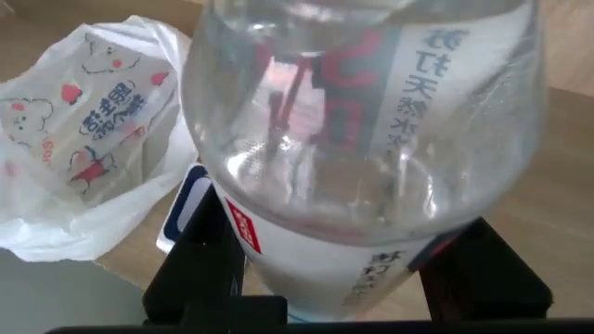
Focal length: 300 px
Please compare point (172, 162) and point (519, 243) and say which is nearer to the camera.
That would be point (519, 243).

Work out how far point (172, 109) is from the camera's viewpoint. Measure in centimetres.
It's about 46.6 centimeters away.

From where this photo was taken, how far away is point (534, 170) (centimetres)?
That's 38.1 centimeters.

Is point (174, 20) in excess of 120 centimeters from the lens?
no

